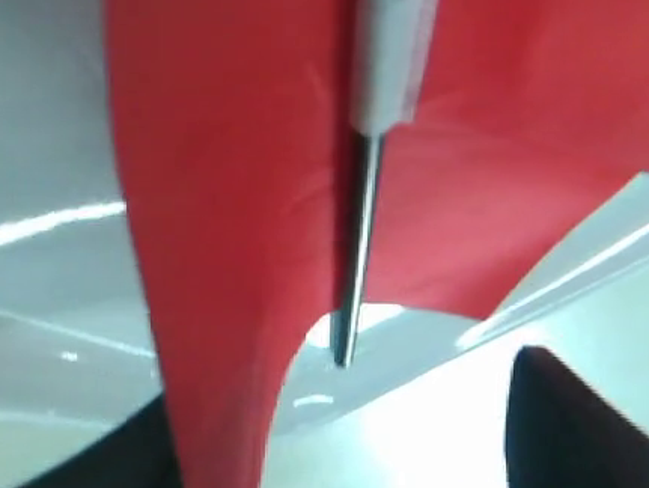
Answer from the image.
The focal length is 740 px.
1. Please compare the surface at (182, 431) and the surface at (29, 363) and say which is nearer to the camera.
surface at (182, 431)
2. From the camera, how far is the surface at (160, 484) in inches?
3.0
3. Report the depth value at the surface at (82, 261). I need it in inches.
5.6
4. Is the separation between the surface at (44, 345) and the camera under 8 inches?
yes
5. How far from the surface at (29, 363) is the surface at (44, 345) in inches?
0.3
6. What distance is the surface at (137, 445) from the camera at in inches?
3.3
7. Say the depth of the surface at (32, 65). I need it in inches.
4.0
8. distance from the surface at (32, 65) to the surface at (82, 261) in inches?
2.0
